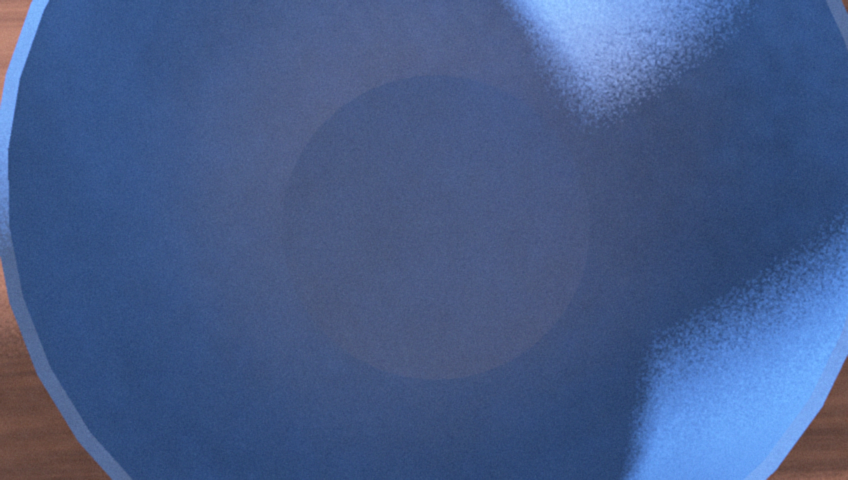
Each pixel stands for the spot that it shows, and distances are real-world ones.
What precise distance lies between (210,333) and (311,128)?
0.057 m

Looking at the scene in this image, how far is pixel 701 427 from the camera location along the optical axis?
18.05 inches

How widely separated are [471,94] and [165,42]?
0.077 m

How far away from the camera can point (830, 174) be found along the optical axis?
0.449 metres

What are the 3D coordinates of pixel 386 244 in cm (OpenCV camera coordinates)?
(-0.9, 0.1, 50.0)

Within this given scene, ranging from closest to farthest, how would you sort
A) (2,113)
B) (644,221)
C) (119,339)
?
(2,113), (119,339), (644,221)

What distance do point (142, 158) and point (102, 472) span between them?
7.7cm

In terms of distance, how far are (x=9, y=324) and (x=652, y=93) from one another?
16.5 cm

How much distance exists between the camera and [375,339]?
0.496 meters

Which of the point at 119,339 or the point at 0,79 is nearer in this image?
the point at 119,339

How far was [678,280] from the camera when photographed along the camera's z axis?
0.487 m

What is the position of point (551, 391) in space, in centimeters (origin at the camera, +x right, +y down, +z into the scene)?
(3.0, 3.6, 49.1)

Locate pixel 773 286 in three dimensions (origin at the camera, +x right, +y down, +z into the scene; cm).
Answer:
(7.8, 1.0, 46.3)

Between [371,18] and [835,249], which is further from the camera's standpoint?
[371,18]

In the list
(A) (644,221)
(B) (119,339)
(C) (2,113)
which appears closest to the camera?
(C) (2,113)

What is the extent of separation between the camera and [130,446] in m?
0.437

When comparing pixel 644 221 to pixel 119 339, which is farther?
pixel 644 221

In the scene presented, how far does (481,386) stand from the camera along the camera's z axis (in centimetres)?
49.3

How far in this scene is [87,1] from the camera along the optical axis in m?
0.452

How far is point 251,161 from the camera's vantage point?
50.0 cm

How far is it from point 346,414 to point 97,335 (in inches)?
2.62

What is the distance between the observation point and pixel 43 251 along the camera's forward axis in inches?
17.50

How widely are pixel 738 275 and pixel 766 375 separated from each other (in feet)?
0.105
